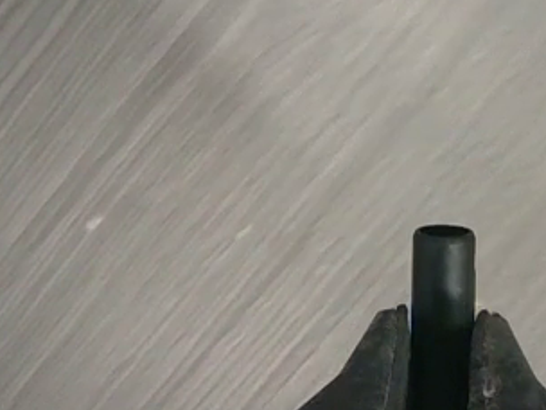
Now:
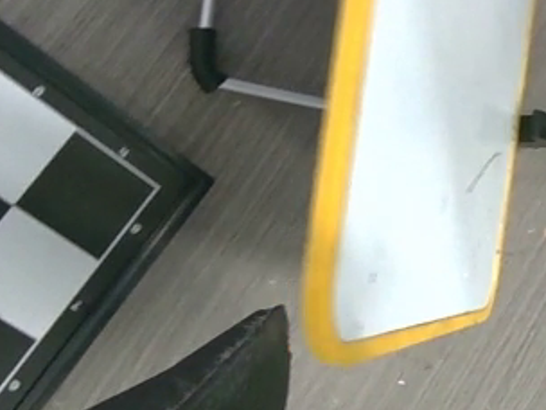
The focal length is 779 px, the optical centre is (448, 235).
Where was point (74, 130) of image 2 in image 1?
out of view
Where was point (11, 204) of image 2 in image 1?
out of view
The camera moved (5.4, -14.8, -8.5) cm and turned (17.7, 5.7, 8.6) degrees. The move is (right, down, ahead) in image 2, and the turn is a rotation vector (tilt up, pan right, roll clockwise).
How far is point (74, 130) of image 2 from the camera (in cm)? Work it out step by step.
Match in image 1: out of view, so can't triangulate
Depth by eye ≈ 28.6 cm
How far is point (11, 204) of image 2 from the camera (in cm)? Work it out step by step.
Match in image 1: out of view, so can't triangulate
Depth by eye ≈ 27.8 cm
